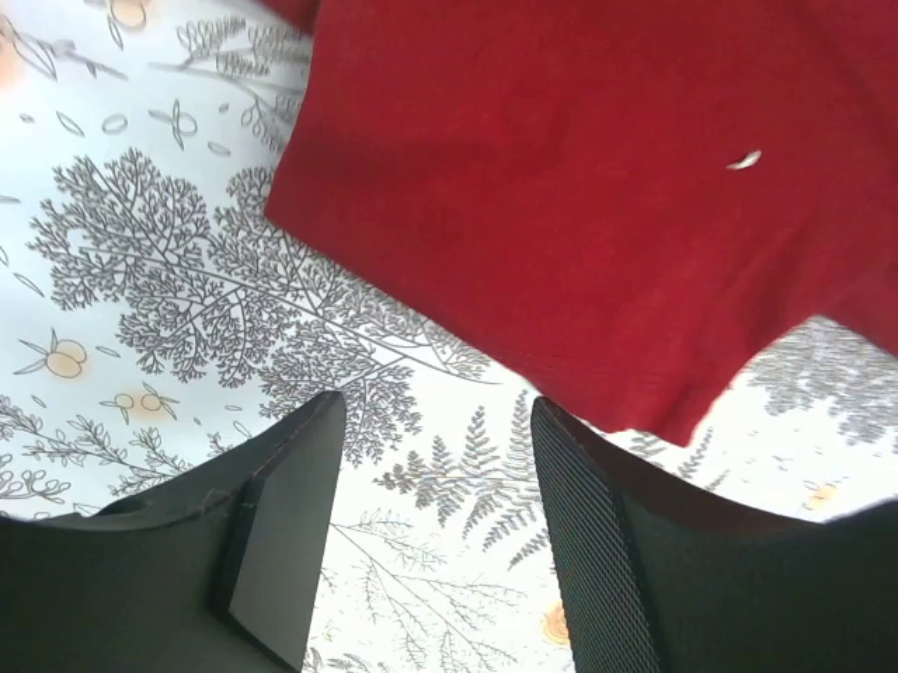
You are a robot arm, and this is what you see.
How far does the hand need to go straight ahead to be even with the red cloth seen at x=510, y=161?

0.067 metres

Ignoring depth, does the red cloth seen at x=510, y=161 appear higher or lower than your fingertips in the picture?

Higher

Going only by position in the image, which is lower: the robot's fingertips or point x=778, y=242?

The robot's fingertips

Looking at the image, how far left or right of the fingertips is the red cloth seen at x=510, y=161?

Right by 0.023 metres

